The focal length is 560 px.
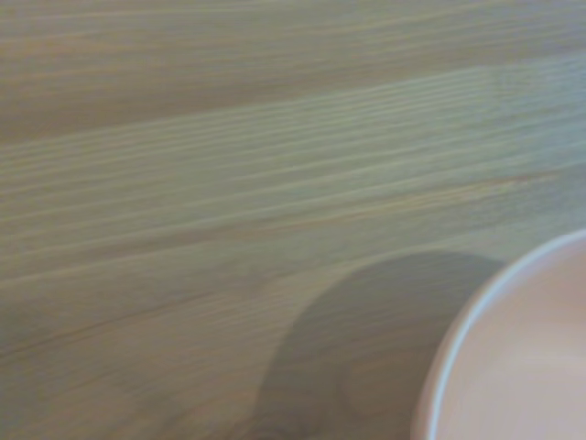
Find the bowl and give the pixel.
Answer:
(531,366)

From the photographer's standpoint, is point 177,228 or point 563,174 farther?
point 563,174

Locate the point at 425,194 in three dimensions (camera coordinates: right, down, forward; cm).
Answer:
(4.6, -1.0, 19.4)

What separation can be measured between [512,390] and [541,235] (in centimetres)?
5.4

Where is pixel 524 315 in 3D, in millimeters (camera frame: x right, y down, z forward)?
(69, 28, 169)

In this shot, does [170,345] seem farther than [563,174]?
No

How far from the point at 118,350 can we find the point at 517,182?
5.70 inches

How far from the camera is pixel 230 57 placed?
19.7 centimetres

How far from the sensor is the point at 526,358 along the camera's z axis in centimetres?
19.7

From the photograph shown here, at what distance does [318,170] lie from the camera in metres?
0.189

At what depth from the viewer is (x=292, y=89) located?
0.197 meters

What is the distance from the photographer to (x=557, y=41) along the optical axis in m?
0.225

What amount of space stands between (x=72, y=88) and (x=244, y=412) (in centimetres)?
11.5

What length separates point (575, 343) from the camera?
0.177m

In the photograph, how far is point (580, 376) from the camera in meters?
0.177

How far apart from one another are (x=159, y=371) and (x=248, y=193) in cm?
6.1

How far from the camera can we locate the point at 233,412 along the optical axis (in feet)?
0.528

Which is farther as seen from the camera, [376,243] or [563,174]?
[563,174]
